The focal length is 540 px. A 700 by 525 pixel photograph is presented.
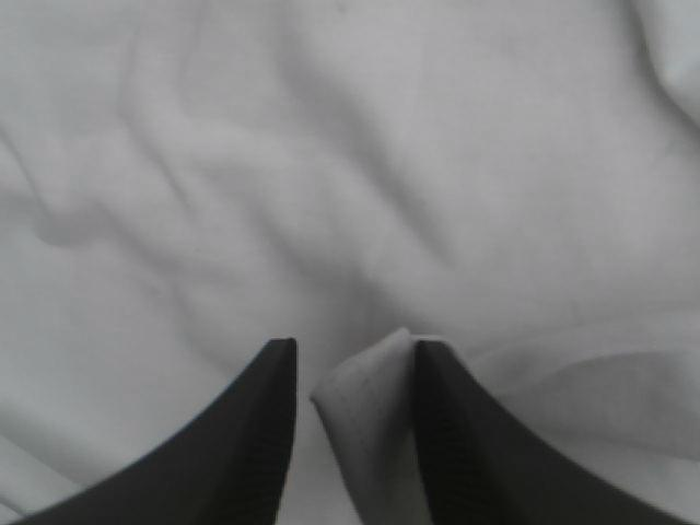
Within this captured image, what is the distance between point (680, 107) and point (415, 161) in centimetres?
5.7

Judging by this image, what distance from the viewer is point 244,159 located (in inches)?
6.06

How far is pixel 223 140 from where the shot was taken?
0.509ft

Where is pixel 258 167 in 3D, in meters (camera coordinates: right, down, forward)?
(-0.026, -0.020, 0.153)

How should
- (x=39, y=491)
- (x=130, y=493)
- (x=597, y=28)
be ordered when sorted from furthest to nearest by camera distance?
(x=39, y=491)
(x=597, y=28)
(x=130, y=493)

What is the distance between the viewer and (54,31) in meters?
0.165

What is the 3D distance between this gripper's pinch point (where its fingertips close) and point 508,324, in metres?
0.041

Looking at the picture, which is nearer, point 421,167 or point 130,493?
point 130,493

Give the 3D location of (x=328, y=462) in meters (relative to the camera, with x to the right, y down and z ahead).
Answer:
(-0.006, 0.069, 0.167)

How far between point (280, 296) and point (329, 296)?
16mm

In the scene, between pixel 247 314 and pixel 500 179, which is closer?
pixel 500 179

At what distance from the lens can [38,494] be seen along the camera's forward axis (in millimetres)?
217

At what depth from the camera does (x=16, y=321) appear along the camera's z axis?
19.9cm

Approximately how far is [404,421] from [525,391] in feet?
0.115

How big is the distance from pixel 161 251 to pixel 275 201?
0.148 feet

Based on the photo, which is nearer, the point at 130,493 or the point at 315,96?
the point at 130,493

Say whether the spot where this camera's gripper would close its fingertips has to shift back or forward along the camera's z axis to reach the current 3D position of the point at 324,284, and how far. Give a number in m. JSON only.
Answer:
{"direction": "forward", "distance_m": 0.031}

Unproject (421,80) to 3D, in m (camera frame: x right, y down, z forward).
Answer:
(0.017, -0.038, 0.130)

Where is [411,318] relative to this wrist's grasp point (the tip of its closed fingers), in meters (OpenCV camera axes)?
(0.015, -0.010, 0.022)

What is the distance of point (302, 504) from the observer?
0.173 m

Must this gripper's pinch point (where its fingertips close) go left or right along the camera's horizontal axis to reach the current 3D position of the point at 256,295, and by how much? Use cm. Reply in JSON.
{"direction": "left", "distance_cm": 2.9}

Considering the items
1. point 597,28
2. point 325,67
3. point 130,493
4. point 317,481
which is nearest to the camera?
point 130,493

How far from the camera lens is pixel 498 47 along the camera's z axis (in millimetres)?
123

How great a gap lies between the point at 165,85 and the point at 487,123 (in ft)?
0.302

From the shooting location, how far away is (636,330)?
4.92 inches

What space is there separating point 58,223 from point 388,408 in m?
0.132

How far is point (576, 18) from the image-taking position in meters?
0.117
